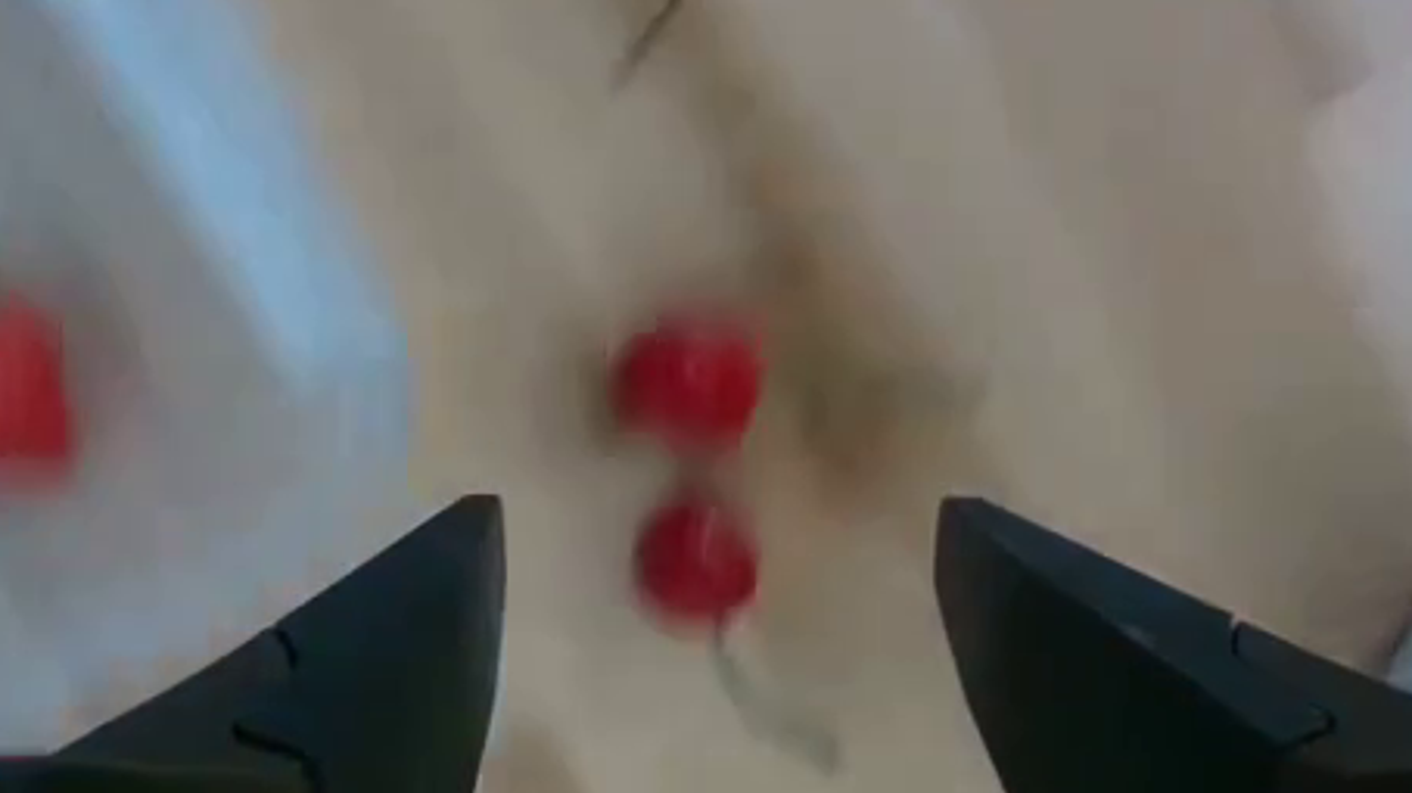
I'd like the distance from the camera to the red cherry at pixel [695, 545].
18.5 cm

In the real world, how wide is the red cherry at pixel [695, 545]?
2.3 cm

